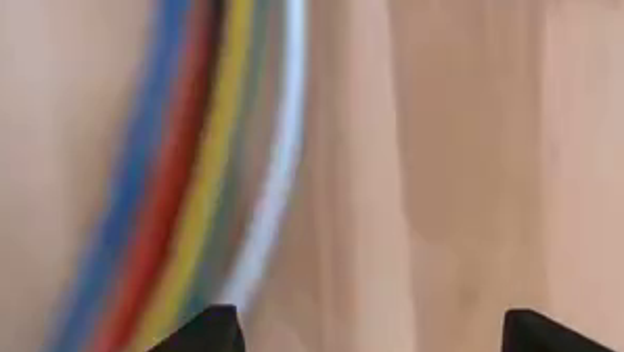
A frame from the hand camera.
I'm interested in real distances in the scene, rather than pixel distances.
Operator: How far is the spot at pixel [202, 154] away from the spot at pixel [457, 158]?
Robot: 0.072 metres
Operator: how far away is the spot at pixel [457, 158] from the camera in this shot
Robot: 0.195 metres
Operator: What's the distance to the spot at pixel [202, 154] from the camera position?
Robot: 0.175 metres
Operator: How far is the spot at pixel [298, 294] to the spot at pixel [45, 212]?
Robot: 0.068 metres
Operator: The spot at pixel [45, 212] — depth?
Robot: 0.165 metres
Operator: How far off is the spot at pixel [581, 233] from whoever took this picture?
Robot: 0.207 metres
